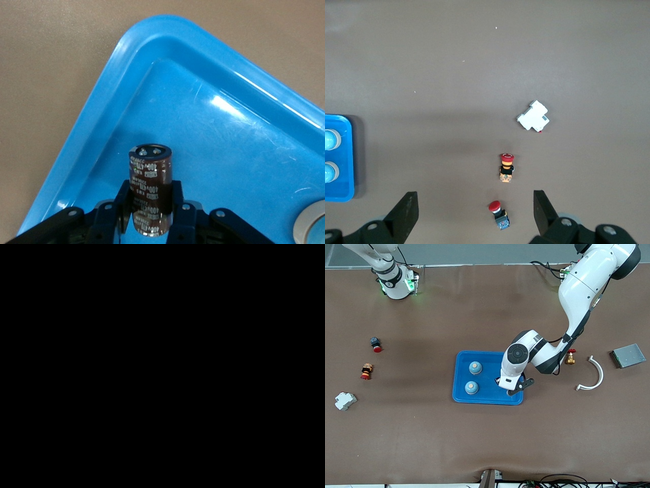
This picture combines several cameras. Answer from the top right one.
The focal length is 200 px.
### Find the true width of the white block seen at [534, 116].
Around 80 mm, I'd say.

